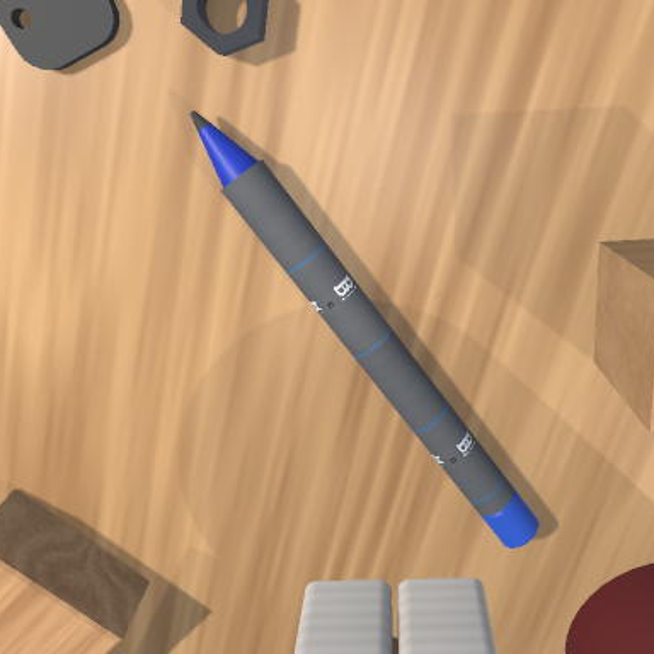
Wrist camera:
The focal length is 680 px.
the nut left or right of hand: left
horizontal and vertical gripper correction for the marker: left by 0.7 centimetres; up by 1.1 centimetres
jaw tip to the spot at pixel <171, 229> distance: 11.1 centimetres
the block at <43, 586> left/right of gripper: left
